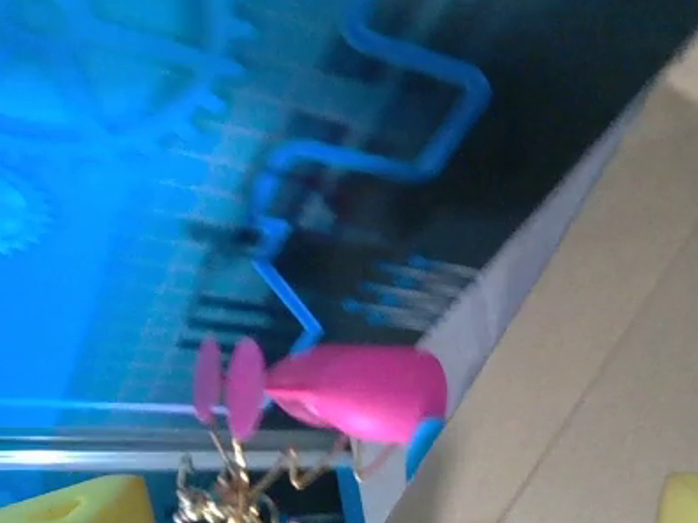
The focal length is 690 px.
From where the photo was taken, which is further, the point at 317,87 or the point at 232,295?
the point at 232,295

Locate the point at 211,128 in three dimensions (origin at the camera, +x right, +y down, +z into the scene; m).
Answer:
(-0.113, -0.110, 0.578)

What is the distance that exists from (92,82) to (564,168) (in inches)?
17.15

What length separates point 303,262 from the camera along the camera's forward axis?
733mm

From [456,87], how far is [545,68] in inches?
3.03

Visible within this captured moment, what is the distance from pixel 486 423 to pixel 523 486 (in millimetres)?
30

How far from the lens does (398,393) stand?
0.57 m

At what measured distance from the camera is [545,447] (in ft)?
0.76

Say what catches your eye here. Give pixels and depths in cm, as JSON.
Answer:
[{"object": "hot-pink plastic goblet", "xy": [347, 389], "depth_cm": 56.5}]

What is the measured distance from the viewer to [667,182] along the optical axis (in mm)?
201

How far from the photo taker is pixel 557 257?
206mm

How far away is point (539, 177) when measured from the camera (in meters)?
0.68

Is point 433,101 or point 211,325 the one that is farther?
point 211,325

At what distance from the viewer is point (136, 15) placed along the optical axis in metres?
0.49

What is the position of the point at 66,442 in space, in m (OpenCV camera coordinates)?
(-0.360, 0.231, 0.906)

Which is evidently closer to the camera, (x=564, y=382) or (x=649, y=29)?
(x=564, y=382)

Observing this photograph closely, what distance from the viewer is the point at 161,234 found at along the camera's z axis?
2.191ft

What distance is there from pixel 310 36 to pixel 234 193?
6.96 inches
